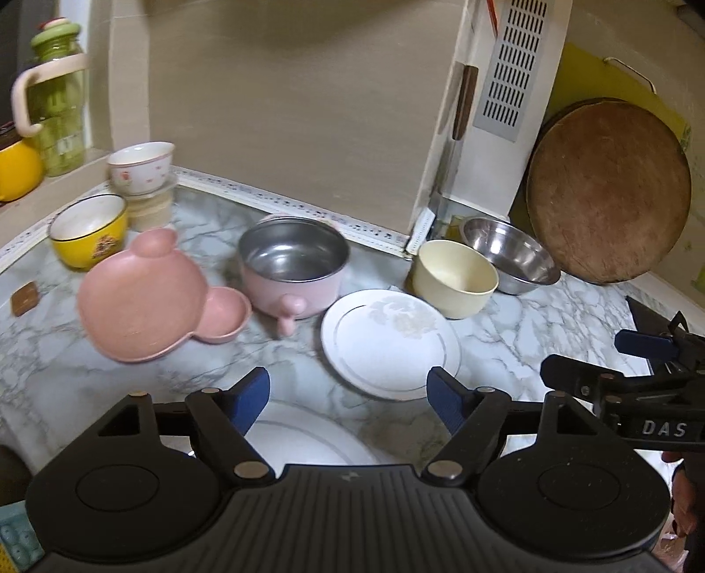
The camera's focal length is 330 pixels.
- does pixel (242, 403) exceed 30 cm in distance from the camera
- No.
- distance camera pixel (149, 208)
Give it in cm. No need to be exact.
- 43 cm.
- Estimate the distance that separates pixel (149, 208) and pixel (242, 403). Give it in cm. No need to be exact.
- 45 cm.
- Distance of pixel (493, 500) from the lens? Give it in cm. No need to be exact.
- 5 cm.
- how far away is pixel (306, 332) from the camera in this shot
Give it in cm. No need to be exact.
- 36 cm.
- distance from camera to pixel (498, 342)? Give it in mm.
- 392 mm.
